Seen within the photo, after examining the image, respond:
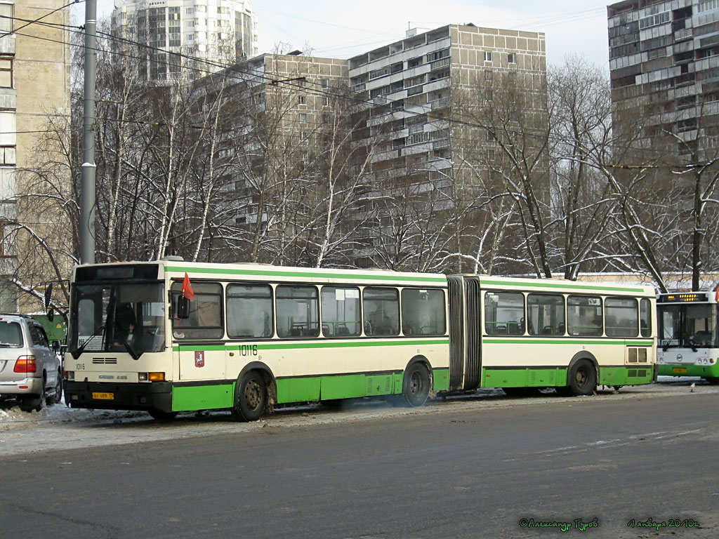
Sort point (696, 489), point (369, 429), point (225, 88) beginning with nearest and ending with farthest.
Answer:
point (696, 489) → point (369, 429) → point (225, 88)

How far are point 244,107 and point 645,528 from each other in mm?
27643

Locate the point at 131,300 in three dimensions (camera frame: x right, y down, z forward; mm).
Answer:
(-3609, 495, 15062)

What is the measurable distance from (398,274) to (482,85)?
20.8 metres

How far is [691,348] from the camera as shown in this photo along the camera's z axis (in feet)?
94.7

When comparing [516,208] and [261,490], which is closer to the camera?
[261,490]

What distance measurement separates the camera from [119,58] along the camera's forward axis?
104ft

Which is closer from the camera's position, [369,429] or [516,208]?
[369,429]

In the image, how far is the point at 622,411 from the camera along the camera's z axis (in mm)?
17828

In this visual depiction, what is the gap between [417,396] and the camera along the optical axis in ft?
63.4

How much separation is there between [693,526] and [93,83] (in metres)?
13.5

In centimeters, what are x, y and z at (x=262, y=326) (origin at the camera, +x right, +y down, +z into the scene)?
(-166, 98, 1625)

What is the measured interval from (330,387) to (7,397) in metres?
5.70

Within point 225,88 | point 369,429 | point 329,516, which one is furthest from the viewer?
point 225,88

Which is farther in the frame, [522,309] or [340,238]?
[340,238]

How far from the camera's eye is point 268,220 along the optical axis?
34.1m

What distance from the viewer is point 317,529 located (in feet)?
24.0

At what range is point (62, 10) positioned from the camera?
156 ft

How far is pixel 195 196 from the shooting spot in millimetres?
34719

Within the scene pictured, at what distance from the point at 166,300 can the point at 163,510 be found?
705 cm

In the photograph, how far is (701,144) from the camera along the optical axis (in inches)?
1660

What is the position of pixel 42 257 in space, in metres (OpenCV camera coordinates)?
(-9.73, -0.36, 29.17)

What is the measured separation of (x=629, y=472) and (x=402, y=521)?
3.61 m
